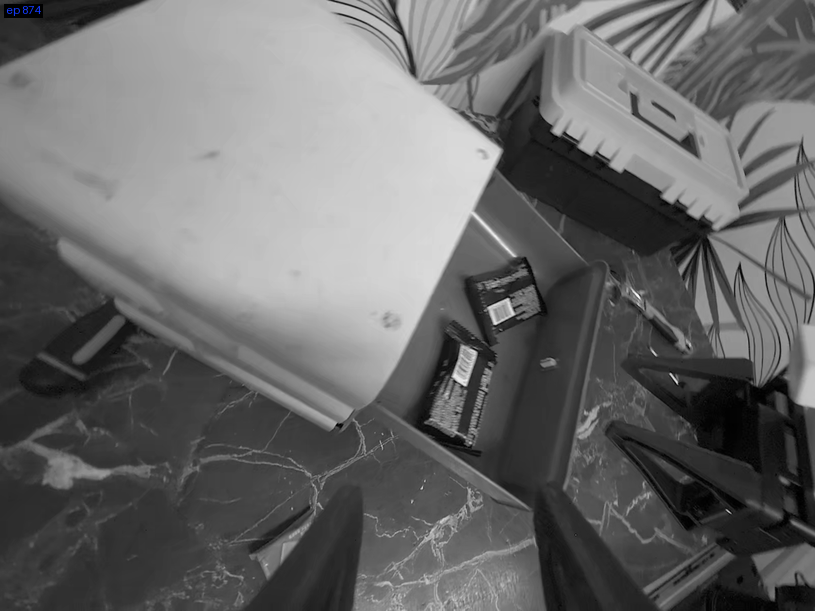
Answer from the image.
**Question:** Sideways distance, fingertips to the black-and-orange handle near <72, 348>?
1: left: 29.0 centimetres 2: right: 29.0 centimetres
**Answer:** 1

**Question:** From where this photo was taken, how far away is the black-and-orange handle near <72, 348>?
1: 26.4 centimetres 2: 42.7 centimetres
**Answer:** 1

